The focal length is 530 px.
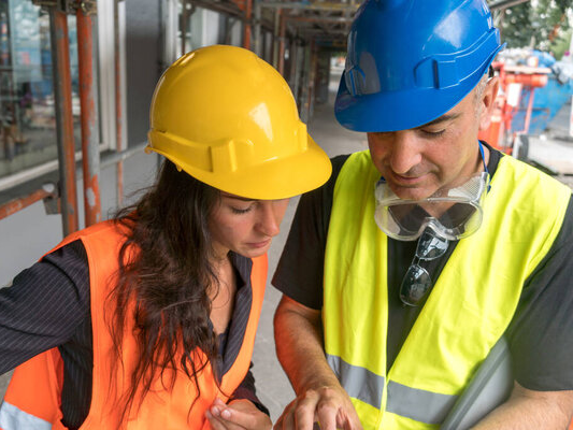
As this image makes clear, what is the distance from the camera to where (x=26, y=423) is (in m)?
1.38

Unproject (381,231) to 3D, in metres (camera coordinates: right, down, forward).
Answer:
(0.26, 0.05, 1.46)

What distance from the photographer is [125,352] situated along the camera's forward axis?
1293mm

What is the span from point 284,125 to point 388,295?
529 mm

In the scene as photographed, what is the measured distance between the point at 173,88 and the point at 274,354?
2.65 m

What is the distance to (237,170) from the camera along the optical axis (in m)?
1.29

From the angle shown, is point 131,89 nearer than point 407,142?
No

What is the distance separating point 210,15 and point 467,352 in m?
8.02

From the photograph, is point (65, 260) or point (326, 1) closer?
point (65, 260)

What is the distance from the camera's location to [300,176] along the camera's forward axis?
1375mm

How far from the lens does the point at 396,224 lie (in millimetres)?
1441

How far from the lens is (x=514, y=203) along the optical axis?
1314 mm

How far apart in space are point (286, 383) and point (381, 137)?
244 cm

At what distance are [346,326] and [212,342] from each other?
370 millimetres

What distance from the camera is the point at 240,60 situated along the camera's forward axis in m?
1.31

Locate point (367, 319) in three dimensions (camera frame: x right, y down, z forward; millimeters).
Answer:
(218, 283, 1435)

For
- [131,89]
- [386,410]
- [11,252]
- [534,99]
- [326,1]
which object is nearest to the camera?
[386,410]

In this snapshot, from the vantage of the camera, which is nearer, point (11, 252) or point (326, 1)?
point (11, 252)

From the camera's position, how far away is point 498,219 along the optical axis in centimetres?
133

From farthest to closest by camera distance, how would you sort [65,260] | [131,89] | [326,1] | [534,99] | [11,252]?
[534,99], [326,1], [131,89], [11,252], [65,260]

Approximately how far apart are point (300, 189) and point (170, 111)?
381mm

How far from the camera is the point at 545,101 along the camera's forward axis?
39.6ft

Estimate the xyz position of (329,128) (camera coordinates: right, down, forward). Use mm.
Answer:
(1251, -2520, 15433)
